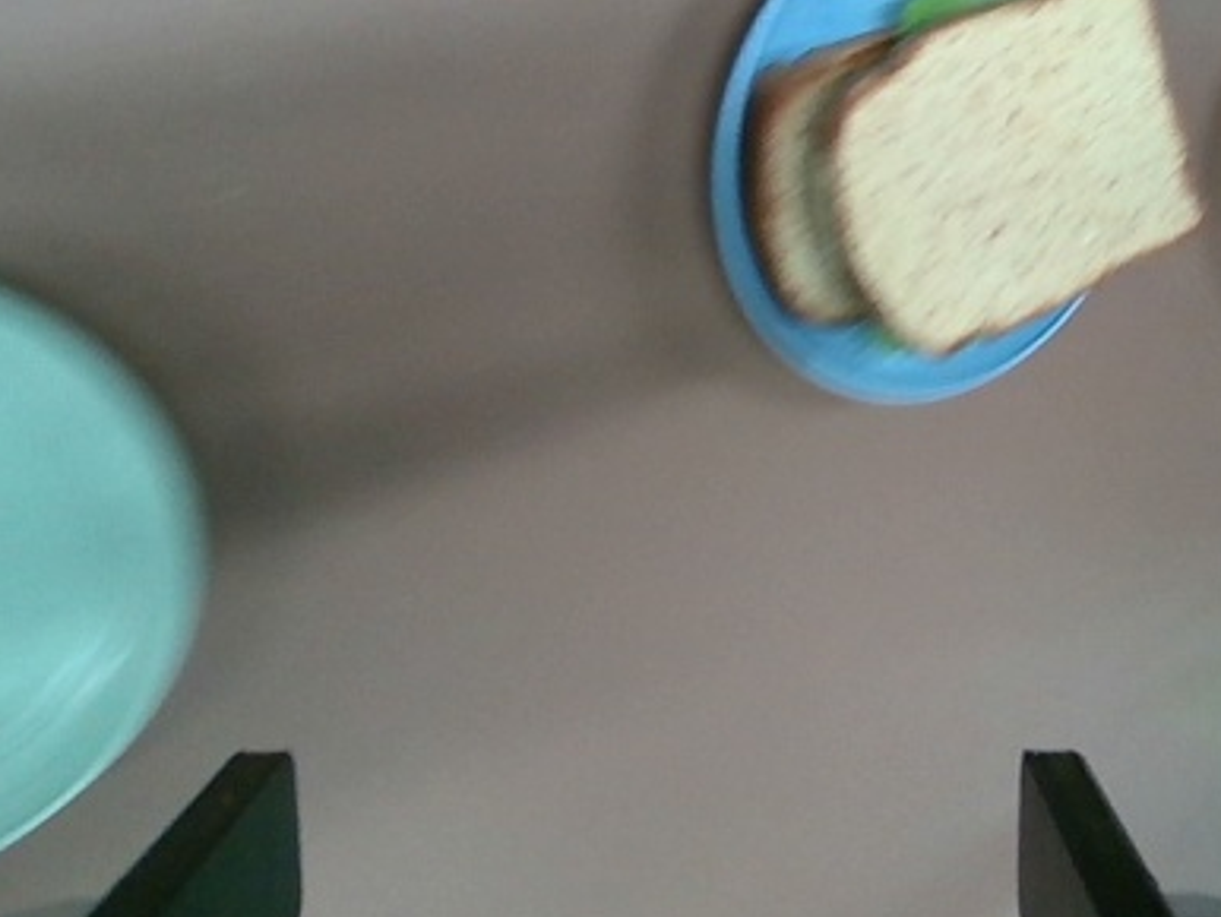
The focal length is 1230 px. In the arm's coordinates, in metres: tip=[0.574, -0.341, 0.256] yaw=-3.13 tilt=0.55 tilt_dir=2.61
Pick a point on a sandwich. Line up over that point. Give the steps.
Sandwich: pixel (1013, 147)
Going straight down, the gripper lands at: (305, 253)
Offset right in the image: about 0.236 m
Offset up in the image: about 0.014 m
Image right, in the arm's axes = (cos(yaw), sin(yaw)) = (cos(-3.13), sin(-3.13)) = (-1.000, -0.012)
Image up, in the arm's axes = (-sin(yaw), cos(yaw)) = (0.012, -1.000)
Move = offset right * image right + offset up * image up = 0.236 * (-1.000, -0.012) + 0.014 * (0.012, -1.000) = (-0.236, -0.017) m
New position = tip + move = (0.574, -0.341) + (-0.236, -0.017) = (0.338, -0.358) m
Length of the move = sqrt((-0.236)^2 + (-0.017)^2) = 0.237 m
Lined up to begin with (within 0.02 m)? 0.237 >= 0.02, so no
